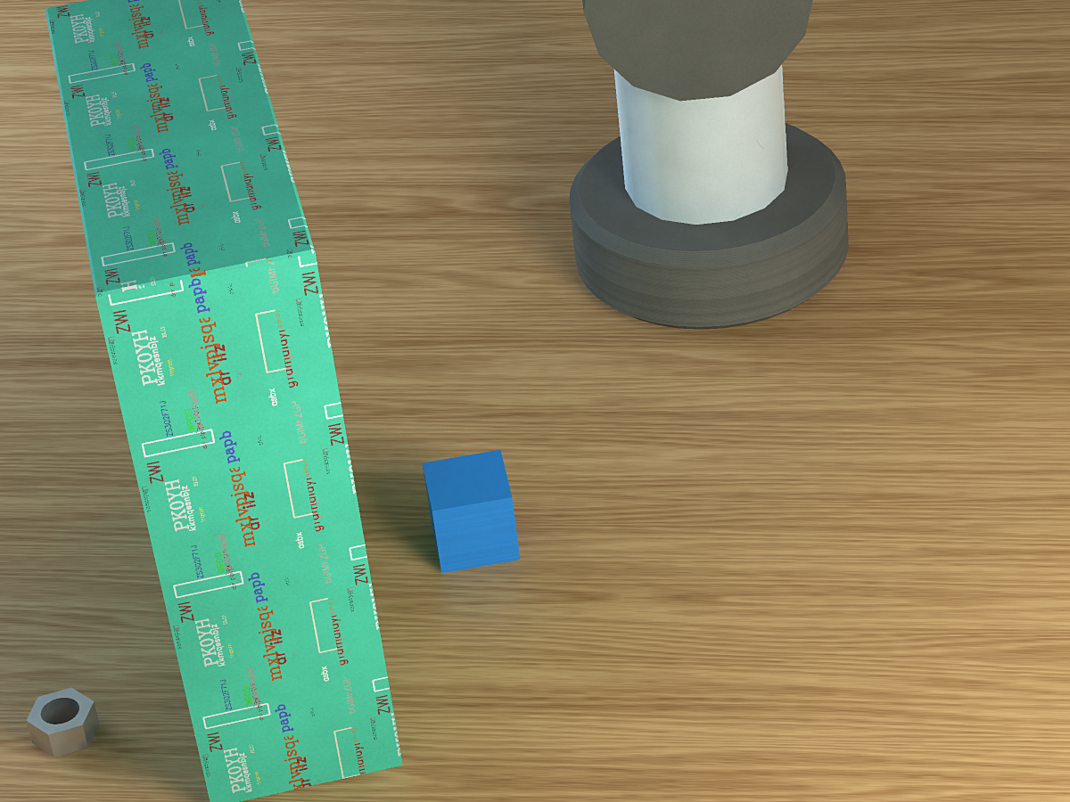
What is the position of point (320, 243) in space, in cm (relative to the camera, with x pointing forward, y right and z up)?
(116.2, -8.5, 6.2)

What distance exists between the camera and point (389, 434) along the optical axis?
41.61 inches

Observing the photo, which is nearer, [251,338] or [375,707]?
[251,338]

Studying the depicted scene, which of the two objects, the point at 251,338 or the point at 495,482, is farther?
the point at 495,482

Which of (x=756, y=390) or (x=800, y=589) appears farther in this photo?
(x=756, y=390)

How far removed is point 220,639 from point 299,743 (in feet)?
0.165

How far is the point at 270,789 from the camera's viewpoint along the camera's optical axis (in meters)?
0.910

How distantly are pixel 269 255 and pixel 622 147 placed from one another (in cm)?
31.6

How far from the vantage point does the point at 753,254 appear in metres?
1.069

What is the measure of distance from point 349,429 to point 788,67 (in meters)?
0.290

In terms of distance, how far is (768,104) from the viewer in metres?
1.067

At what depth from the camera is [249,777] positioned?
90.6 centimetres

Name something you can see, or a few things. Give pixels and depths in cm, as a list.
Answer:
- box [226, 391]: 82.2 cm
- cube [471, 511]: 97.8 cm

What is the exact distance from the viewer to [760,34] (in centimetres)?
102.2

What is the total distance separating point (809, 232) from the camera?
1.078m

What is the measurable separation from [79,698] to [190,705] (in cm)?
7.2

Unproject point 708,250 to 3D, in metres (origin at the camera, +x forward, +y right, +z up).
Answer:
(1.069, 0.063, 0.055)

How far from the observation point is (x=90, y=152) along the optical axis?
0.855m
